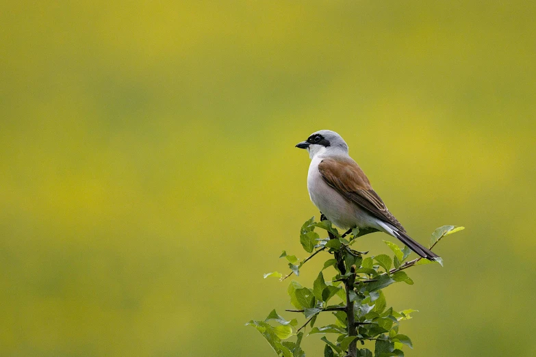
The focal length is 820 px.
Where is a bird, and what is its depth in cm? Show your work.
Pixel: (349, 191)
Edges: (302, 142), (430, 260)
Size in pixels = √((430 - 302)² + (260 - 142)²) = 174 px
Actual size ≈ 18.8 cm
Depth = focal length · actual size / size in pixels = 820 · 18.8 / 174 = 88.6 cm
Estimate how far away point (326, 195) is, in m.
0.89
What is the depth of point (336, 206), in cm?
88.3
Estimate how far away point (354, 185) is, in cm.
88.8
